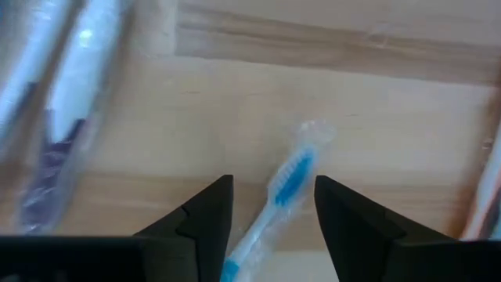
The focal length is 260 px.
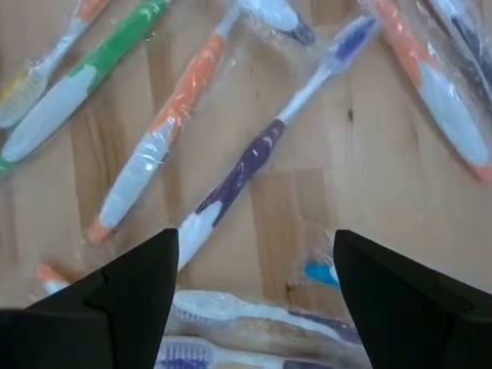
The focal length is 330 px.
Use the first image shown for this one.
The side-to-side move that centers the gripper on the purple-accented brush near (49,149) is 4 inches to the left.
